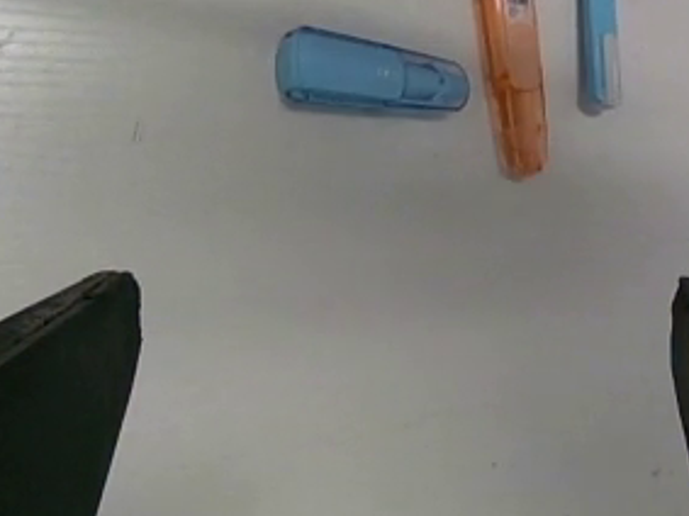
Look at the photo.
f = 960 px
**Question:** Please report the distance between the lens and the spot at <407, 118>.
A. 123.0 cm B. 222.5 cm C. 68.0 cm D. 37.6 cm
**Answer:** D. 37.6 cm

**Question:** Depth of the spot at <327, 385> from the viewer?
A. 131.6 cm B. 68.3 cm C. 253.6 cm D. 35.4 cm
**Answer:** D. 35.4 cm

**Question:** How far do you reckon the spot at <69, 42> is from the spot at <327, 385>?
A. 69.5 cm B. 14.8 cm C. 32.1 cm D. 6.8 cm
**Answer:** B. 14.8 cm

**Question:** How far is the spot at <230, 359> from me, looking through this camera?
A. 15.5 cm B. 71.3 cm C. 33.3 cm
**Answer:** C. 33.3 cm

